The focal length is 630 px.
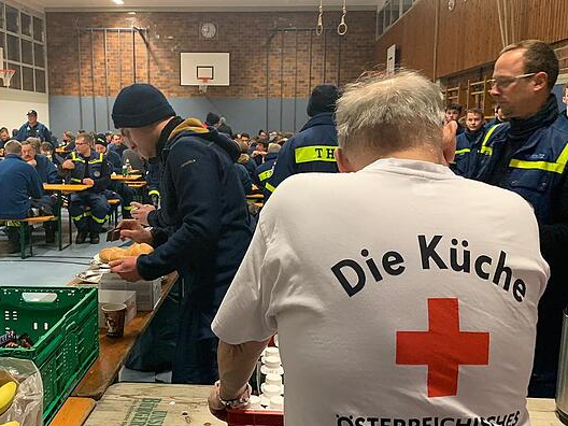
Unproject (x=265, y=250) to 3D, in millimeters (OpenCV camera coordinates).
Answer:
(-33, 64, 1086)

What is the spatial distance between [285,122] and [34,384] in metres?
16.4

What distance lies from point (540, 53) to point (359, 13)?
1548cm

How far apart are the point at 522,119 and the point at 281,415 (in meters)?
1.63

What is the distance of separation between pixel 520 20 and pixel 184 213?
650 cm

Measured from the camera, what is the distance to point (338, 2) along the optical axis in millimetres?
16470

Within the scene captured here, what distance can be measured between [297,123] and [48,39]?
7324 millimetres

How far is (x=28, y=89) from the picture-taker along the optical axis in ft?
54.0

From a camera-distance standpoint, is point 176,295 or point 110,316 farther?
point 176,295

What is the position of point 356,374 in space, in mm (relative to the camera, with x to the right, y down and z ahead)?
(114, 255, 997)

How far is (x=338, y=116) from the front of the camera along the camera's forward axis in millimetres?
1189

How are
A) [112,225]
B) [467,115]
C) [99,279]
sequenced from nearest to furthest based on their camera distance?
[99,279] → [467,115] → [112,225]

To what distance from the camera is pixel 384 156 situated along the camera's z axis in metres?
1.13

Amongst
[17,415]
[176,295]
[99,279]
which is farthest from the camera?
[176,295]

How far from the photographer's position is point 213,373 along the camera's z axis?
248 cm

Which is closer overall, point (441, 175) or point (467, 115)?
point (441, 175)

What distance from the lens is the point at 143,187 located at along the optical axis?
9.52 m

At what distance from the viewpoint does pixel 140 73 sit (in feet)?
56.2

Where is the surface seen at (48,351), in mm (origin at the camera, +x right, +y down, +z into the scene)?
(-587, 346, 1532)

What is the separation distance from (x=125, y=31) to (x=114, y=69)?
3.47ft

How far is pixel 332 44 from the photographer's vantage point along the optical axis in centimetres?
1713

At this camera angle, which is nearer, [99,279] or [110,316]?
[110,316]

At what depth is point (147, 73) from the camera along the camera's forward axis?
17137 mm
